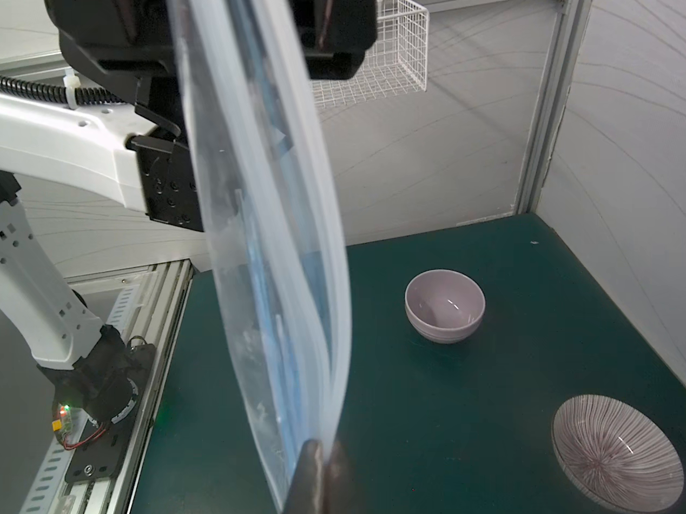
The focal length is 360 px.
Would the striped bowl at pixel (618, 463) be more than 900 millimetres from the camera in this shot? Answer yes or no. No
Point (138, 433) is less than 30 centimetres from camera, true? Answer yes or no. No
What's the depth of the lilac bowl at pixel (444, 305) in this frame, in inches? About 24.3 inches
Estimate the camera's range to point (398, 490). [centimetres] About 44.2 centimetres
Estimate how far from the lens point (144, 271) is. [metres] About 0.763 metres
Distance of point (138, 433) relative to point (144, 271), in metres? About 0.364 metres
